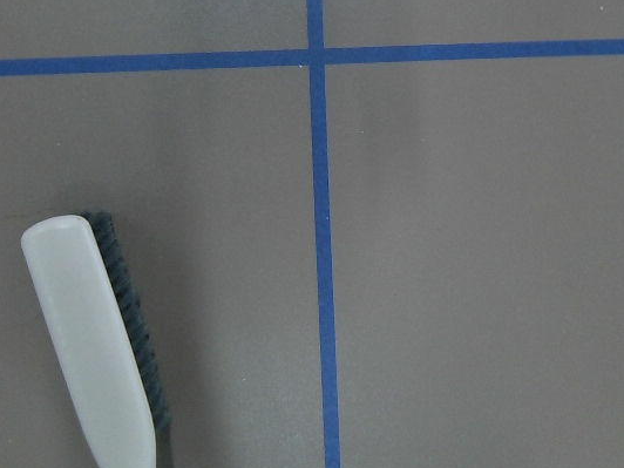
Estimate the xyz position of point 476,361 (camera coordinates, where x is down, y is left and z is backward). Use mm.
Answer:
(84, -108, -359)

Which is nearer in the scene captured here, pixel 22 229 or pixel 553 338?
pixel 22 229

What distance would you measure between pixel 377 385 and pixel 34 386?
0.720ft

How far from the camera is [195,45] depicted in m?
0.34

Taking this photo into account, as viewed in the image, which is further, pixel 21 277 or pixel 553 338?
pixel 553 338

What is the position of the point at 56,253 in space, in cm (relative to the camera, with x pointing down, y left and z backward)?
(1.1, 13.5, -28.5)

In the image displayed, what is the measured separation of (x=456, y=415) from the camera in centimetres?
36.0

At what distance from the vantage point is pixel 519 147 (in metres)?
0.35

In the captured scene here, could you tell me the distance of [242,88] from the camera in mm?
340

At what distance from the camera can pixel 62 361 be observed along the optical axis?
0.29 metres

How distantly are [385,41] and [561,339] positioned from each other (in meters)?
0.23

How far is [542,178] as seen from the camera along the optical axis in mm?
355

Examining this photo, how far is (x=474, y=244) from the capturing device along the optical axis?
0.35 metres

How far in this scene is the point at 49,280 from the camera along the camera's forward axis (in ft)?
0.93

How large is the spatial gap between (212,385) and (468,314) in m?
0.17

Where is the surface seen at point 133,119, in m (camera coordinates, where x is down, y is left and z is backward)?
(-0.072, 0.112, -0.337)

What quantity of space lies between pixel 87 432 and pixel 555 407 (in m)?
0.29

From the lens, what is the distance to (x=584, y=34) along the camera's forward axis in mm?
352

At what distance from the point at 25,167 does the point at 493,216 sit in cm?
29.9

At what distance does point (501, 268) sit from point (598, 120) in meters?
0.12
